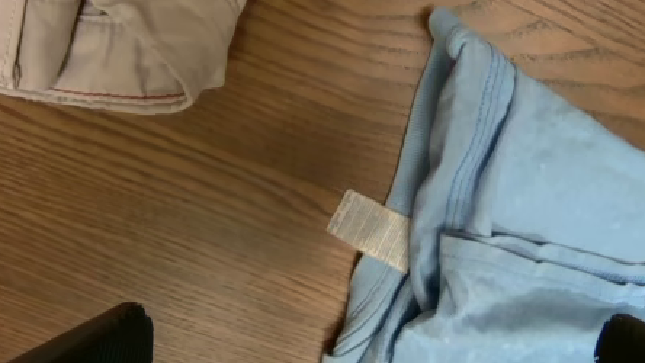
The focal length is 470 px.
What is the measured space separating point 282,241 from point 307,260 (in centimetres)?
1.7

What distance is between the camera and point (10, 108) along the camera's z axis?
0.810 ft

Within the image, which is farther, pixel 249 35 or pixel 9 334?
pixel 9 334

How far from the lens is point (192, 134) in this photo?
24.6 cm

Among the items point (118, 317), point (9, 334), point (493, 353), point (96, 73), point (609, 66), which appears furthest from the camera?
point (9, 334)

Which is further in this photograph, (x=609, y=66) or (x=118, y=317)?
(x=609, y=66)

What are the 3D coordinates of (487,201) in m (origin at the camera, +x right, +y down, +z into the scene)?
(0.083, 0.010, 0.231)

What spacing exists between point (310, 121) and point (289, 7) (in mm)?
55

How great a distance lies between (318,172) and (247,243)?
0.180 ft

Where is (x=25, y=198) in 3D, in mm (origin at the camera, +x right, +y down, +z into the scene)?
(-150, 8, 259)

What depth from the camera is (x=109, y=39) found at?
0.187 meters

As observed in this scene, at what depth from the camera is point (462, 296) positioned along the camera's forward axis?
0.761 feet

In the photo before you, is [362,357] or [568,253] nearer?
[568,253]

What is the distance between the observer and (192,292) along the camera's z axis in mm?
270

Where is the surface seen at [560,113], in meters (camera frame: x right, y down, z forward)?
(0.116, -0.033, 0.217)

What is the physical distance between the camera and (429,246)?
239 mm

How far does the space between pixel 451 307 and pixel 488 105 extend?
10.3 cm

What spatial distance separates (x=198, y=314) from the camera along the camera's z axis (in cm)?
27.3

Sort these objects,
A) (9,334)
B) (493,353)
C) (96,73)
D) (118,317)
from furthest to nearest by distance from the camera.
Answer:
(9,334) > (493,353) > (96,73) > (118,317)

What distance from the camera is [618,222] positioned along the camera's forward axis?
0.231 metres

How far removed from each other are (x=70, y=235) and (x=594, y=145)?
0.274 metres

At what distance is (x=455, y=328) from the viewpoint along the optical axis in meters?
0.243

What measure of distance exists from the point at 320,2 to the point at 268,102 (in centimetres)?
5.5
